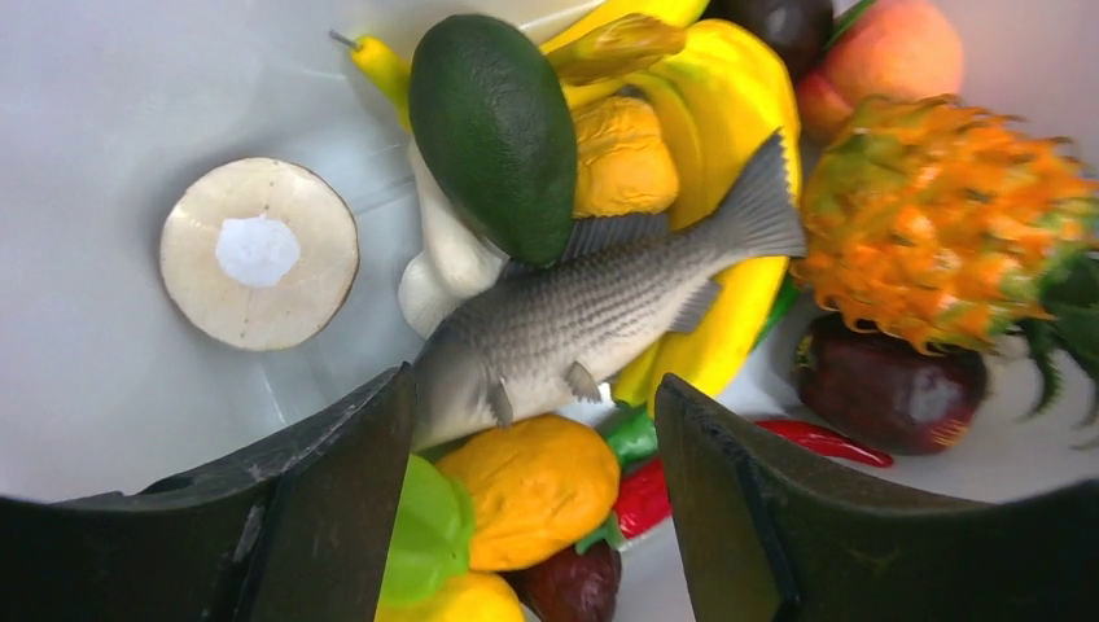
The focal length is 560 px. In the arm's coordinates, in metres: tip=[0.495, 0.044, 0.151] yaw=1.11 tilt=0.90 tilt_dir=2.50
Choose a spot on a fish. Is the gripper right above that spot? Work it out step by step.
Fish: at (520, 355)
Where the gripper would land: (492, 363)
Error right in the image ≈ 0.012 m
Error up in the image ≈ 0.003 m
Image right, in the arm's axes = (cos(yaw), sin(yaw)) = (cos(1.11), sin(1.11)) = (0.445, 0.896)
Image up, in the arm's axes = (-sin(yaw), cos(yaw)) = (-0.896, 0.445)
Move = error right × image right + error up × image up = 0.012 × (0.445, 0.896) + 0.003 × (-0.896, 0.445) = (0.003, 0.012) m
Goal = tip + move = (0.495, 0.044) + (0.003, 0.012) = (0.498, 0.056) m
Distance to move = √(0.003² + 0.012²) = 0.012 m
Lined up (within 0.02 m)? 0.012 < 0.02, so yes
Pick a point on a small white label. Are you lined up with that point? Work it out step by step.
Small white label: at (257, 252)
Where the gripper would land: (492, 363)
Error right in the image ≈ -0.094 m
Error up in the image ≈ 0.045 m
Image right, in the arm's axes = (cos(yaw), sin(yaw)) = (cos(1.11), sin(1.11)) = (0.445, 0.896)
Image up, in the arm's axes = (-sin(yaw), cos(yaw)) = (-0.896, 0.445)
Move = error right × image right + error up × image up = -0.094 × (0.445, 0.896) + 0.045 × (-0.896, 0.445) = (-0.082, -0.064) m
Goal = tip + move = (0.495, 0.044) + (-0.082, -0.064) = (0.413, -0.020) m
Distance to move = √((-0.082)² + (-0.064)²) = 0.104 m
Lined up (within 0.02 m)? 0.104 ≥ 0.02, so no
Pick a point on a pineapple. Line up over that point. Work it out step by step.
Pineapple: at (951, 206)
Where the gripper would land: (492, 363)
Error right in the image ≈ 0.162 m
Error up in the image ≈ 0.059 m
Image right, in the arm's axes = (cos(yaw), sin(yaw)) = (cos(1.11), sin(1.11)) = (0.445, 0.896)
Image up, in the arm's axes = (-sin(yaw), cos(yaw)) = (-0.896, 0.445)
Move = error right × image right + error up × image up = 0.162 × (0.445, 0.896) + 0.059 × (-0.896, 0.445) = (0.019, 0.171) m
Goal = tip + move = (0.495, 0.044) + (0.019, 0.171) = (0.514, 0.215) m
Distance to move = √(0.019² + 0.171²) = 0.172 m
Lined up before moving (within 0.02 m)? 0.172 ≥ 0.02, so no
